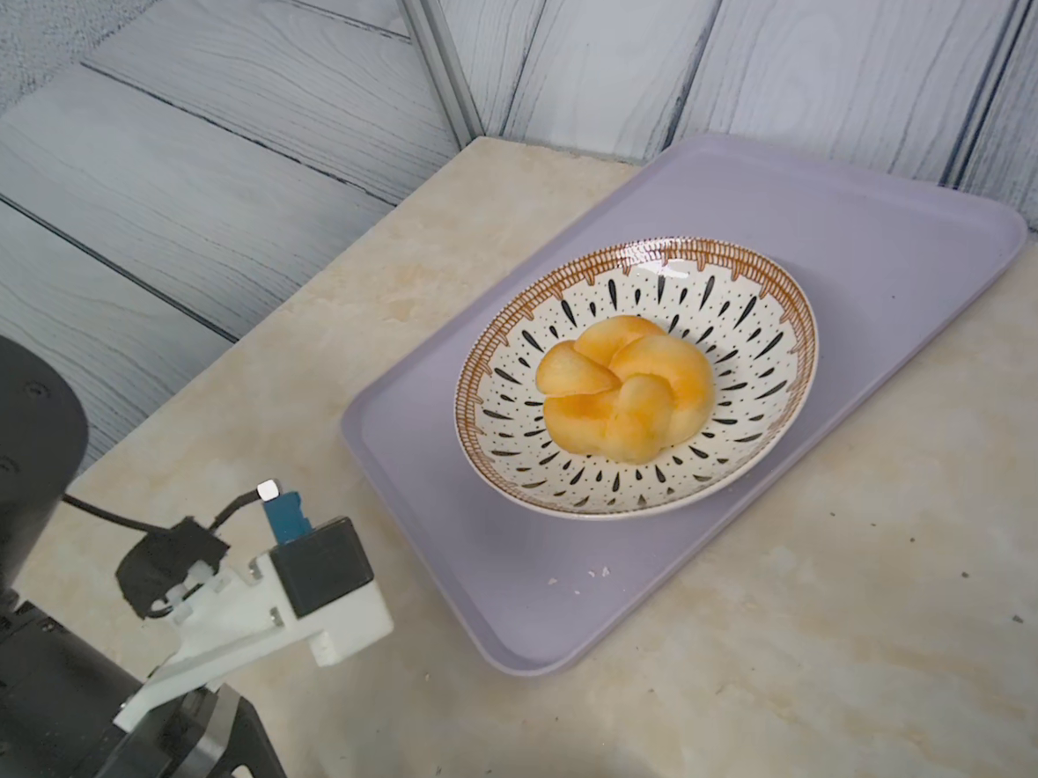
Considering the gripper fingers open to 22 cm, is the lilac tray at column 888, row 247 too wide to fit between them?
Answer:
Yes.
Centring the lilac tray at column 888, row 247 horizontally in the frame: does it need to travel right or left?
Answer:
Left.
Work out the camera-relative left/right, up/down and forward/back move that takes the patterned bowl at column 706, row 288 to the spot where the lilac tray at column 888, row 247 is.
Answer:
Right 10.6 cm, up 2.1 cm, back 0.7 cm.
